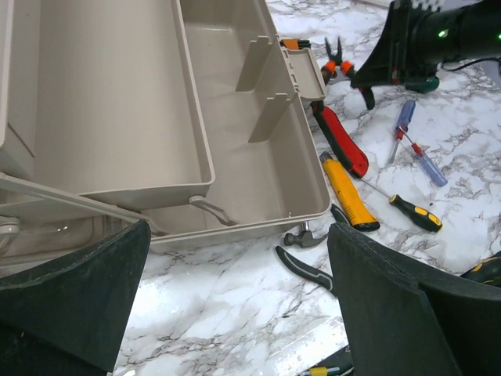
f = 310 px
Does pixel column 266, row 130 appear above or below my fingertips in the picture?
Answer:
Above.
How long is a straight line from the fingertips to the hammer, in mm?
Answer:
283 millimetres.
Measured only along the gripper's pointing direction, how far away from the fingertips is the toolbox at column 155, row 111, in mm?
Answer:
163 millimetres.
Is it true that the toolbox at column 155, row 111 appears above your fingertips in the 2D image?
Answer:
Yes.
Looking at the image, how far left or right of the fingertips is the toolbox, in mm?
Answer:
Left by 86 millimetres.
